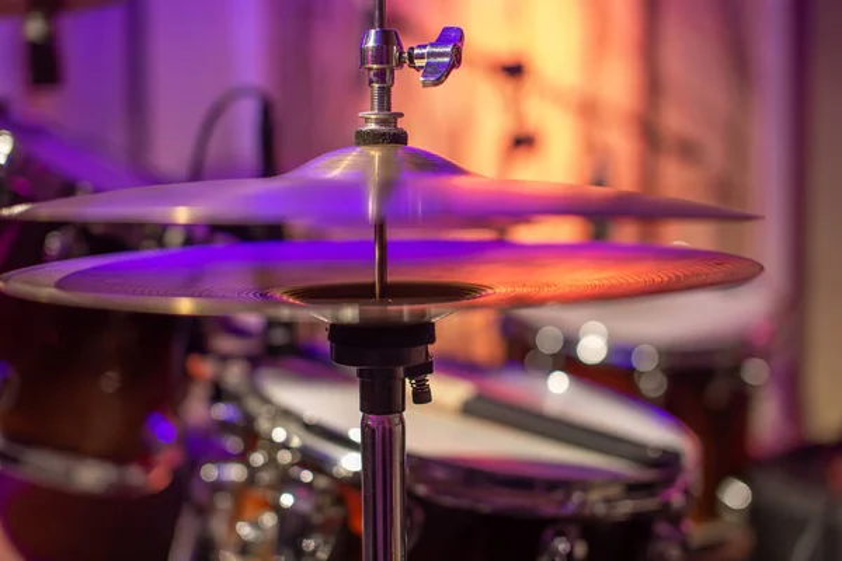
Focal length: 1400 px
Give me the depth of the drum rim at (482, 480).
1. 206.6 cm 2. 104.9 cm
2. 104.9 cm
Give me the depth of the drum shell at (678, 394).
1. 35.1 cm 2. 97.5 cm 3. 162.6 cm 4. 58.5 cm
3. 162.6 cm
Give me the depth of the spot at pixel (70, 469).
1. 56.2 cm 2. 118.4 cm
2. 118.4 cm
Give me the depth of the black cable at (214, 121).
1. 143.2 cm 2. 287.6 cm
1. 143.2 cm
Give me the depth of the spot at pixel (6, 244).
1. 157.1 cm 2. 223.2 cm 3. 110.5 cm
3. 110.5 cm
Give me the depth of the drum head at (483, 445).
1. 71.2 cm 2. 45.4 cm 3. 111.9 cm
3. 111.9 cm
